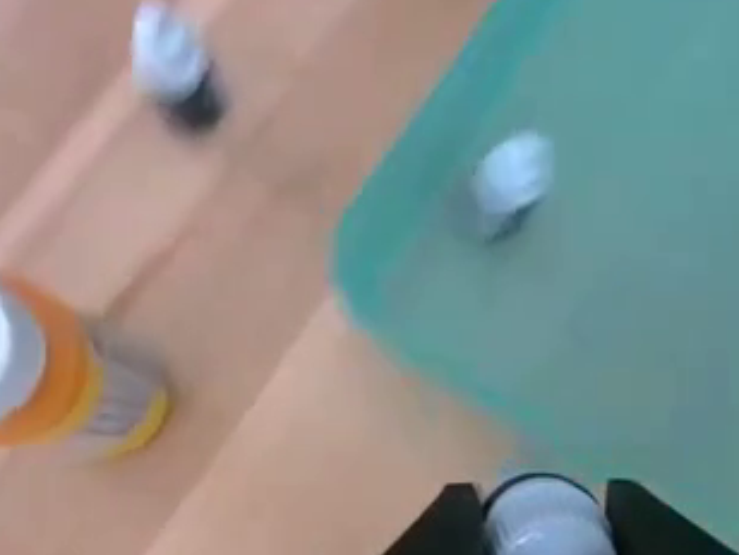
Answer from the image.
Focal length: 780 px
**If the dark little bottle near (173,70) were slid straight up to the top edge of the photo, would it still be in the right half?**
no

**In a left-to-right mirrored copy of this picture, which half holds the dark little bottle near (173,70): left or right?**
right

